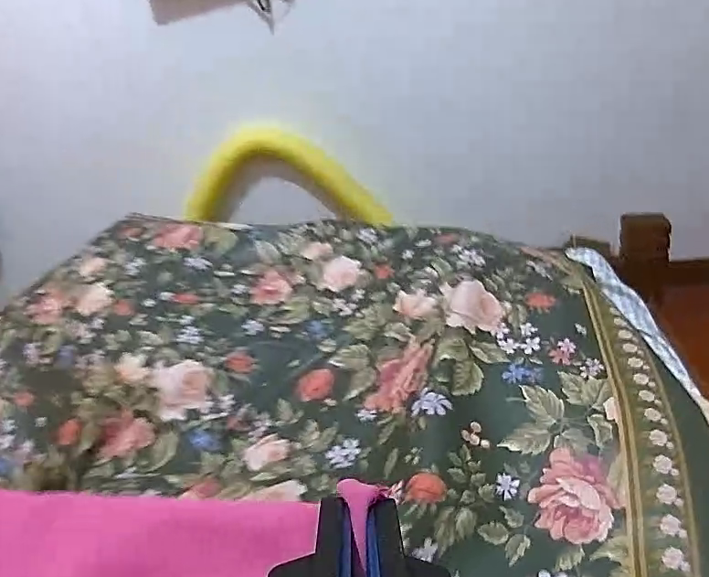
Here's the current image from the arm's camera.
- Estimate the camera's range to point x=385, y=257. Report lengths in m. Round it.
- It's about 0.52 meters away.
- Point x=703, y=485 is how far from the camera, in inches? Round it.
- 10 inches.
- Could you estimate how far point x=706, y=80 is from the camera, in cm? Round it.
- The depth is 113 centimeters.
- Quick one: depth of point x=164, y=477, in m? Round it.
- Around 0.40 meters.
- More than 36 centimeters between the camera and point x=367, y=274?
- yes
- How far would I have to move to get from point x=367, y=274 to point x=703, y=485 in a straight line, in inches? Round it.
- Roughly 13 inches.
